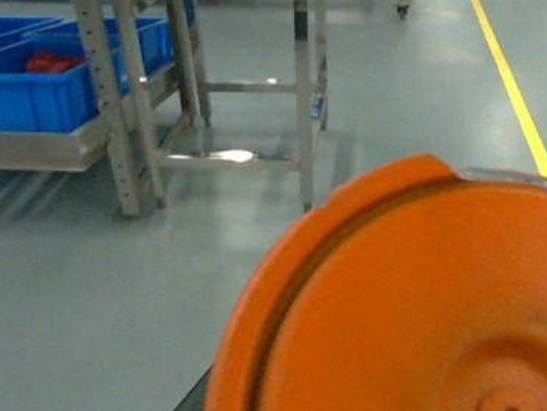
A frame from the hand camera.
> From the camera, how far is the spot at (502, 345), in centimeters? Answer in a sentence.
The estimated depth of the spot at (502, 345) from the camera is 7.6 cm.
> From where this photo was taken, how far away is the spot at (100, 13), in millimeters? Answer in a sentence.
The z-distance from the camera to the spot at (100, 13) is 1563 mm.
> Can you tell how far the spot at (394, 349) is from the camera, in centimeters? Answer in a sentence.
Relative to the camera, the spot at (394, 349) sits at a depth of 7.8 cm.
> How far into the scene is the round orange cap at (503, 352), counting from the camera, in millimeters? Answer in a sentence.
Measured from the camera, the round orange cap at (503, 352) is 76 mm away.
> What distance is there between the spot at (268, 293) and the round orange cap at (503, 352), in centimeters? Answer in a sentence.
The segment joining the spot at (268, 293) and the round orange cap at (503, 352) has a length of 3.2 cm.
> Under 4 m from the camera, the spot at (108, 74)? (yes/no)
Yes
